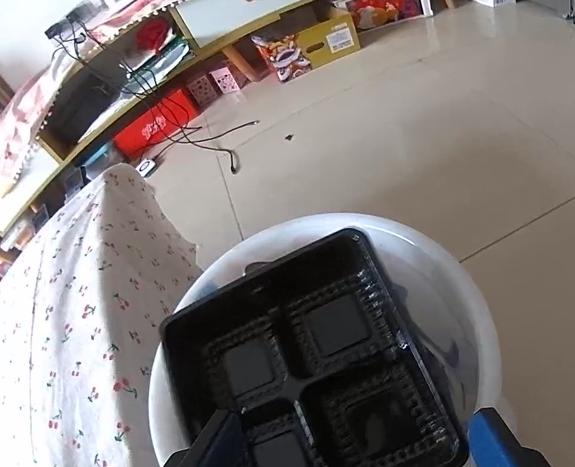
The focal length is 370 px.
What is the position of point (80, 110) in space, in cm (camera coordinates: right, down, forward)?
(-69.2, -43.9, 104.4)

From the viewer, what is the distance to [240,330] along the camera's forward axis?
185mm

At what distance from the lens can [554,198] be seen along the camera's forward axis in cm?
50.2

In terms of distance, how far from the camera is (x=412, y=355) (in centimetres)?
14.6

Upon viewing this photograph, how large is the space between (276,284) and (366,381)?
65 mm

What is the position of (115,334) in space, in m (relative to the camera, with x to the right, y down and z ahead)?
(-0.130, 0.066, 0.246)

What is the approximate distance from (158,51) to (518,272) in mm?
1086

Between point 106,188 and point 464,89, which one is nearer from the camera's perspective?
point 106,188

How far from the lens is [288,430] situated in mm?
150

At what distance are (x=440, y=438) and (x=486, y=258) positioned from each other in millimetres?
438

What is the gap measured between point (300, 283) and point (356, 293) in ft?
0.094

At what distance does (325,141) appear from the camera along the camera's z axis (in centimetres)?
80.8

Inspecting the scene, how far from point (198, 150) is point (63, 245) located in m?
0.704

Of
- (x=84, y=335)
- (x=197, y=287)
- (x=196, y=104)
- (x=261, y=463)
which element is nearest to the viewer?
(x=261, y=463)

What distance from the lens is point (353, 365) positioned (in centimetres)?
15.5

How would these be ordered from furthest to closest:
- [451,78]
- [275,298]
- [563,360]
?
[451,78] → [563,360] → [275,298]

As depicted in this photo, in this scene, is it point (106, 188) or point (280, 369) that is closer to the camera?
point (280, 369)

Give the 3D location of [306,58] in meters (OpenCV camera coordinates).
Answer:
(0.033, -0.539, 1.042)

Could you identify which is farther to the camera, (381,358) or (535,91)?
(535,91)

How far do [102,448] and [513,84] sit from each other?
38.74 inches

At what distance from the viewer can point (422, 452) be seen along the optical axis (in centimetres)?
12.4

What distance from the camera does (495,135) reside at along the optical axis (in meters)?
0.638

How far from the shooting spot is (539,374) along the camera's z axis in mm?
361
